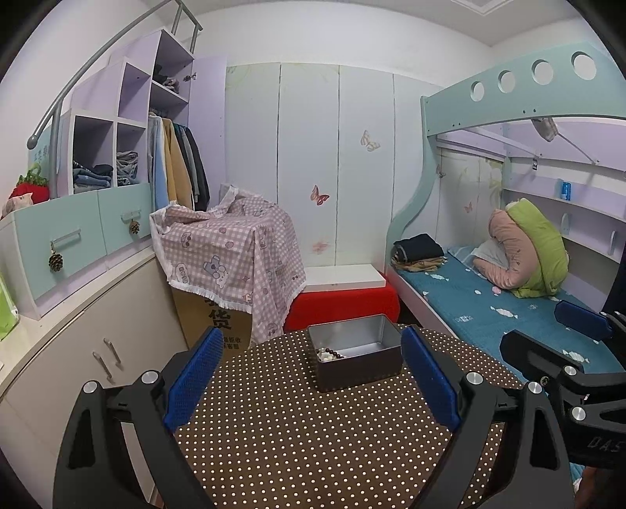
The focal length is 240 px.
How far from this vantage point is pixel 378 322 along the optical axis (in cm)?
42.8

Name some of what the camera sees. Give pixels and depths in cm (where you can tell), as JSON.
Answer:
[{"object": "beaded bracelet", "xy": [328, 354]}, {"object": "round polka-dot table", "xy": [297, 438], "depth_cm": 25.8}, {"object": "pink checked cloth", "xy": [231, 250], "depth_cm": 86.2}, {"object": "dark metal box", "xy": [358, 358], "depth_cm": 32.4}, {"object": "red bench", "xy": [344, 302], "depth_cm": 145.0}]

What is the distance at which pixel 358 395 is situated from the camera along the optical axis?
328 mm

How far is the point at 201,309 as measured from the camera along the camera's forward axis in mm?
988

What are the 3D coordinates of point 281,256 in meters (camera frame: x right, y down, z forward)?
(-0.159, -0.032, 1.211)

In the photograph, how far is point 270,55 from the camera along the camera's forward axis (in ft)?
3.971

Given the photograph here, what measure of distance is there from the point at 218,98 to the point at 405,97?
130.9 centimetres

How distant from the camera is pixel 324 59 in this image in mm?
1254

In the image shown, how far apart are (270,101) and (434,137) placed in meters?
1.184

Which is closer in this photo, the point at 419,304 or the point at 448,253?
the point at 419,304

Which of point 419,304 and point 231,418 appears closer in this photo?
point 231,418

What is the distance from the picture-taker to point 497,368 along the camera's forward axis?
32.6cm

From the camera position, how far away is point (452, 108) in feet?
3.489

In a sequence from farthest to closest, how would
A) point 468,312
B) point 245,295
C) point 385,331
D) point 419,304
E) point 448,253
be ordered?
point 448,253, point 419,304, point 468,312, point 245,295, point 385,331

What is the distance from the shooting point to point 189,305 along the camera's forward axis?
0.980 metres

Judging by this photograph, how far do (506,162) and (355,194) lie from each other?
4.905ft

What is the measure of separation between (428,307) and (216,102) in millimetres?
1778

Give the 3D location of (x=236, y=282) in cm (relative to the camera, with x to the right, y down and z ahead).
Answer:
(-29.2, 7.6, 87.9)
